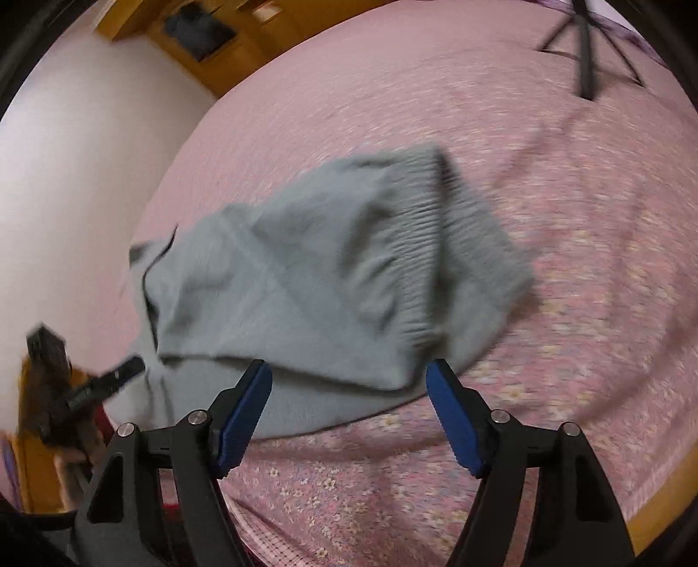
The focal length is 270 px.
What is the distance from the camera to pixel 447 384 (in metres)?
0.08

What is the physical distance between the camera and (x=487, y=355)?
11.1 centimetres

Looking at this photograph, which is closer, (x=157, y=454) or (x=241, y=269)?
(x=157, y=454)

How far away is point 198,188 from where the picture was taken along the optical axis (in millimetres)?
373

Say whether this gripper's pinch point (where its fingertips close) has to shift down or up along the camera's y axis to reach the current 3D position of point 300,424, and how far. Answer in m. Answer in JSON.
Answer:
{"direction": "down", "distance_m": 0.042}

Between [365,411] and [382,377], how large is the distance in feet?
0.07

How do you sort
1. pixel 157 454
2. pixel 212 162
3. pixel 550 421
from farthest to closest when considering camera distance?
pixel 212 162 > pixel 550 421 > pixel 157 454

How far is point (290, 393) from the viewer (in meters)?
0.16

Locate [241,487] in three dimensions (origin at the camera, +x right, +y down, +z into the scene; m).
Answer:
(-0.078, 0.140, 0.148)

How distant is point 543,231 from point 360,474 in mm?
160

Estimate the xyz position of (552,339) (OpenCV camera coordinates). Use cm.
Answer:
(9.1, 2.0, 9.5)

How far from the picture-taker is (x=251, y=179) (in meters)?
0.28

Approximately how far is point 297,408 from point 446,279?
11.3cm

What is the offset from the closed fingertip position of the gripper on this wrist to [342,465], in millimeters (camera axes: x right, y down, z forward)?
(-5, 59, 0)

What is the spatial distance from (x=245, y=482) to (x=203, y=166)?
0.51 metres

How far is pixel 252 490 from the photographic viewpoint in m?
0.14

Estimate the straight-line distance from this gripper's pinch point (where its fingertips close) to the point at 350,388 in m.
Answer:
0.02

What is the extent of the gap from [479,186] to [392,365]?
0.367 feet

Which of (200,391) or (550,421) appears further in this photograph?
(200,391)

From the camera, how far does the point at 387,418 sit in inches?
4.97

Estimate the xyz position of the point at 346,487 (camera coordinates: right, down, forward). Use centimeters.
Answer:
(-0.2, 10.7, 12.3)

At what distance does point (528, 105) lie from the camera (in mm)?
138

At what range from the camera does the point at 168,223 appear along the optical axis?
0.37 m

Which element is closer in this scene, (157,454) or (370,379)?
(157,454)

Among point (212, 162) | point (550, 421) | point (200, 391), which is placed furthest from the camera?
point (212, 162)

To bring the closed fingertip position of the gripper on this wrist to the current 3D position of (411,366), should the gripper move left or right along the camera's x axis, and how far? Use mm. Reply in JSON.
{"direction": "right", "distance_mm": 29}

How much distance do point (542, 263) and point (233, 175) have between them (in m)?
0.36
